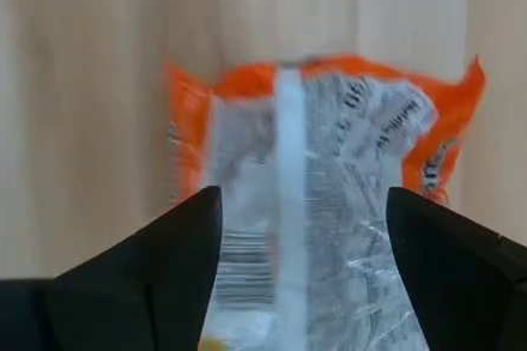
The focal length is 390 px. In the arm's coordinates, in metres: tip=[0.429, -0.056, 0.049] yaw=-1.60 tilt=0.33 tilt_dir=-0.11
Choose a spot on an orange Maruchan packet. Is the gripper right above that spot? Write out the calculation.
Orange Maruchan packet: at (327, 129)
Spot straight below the gripper: (300, 191)
Offset right in the image ≈ 0.009 m
Offset up in the image ≈ 0.021 m
Image right, in the arm's axes = (cos(yaw), sin(yaw)) = (cos(-1.60), sin(-1.60)) = (-0.029, -1.000)
Image up, in the arm's axes = (-sin(yaw), cos(yaw)) = (1.000, -0.029)
Move = offset right × image right + offset up × image up = 0.009 × (-0.029, -1.000) + 0.021 × (1.000, -0.029) = (0.021, -0.010) m
Target = tip + move = (0.429, -0.056) + (0.021, -0.010) = (0.450, -0.066) m
Length of the move = √(0.021² + (-0.010)²) = 0.023 m
Lined up (within 0.02 m)? 0.023 ≥ 0.02, so no
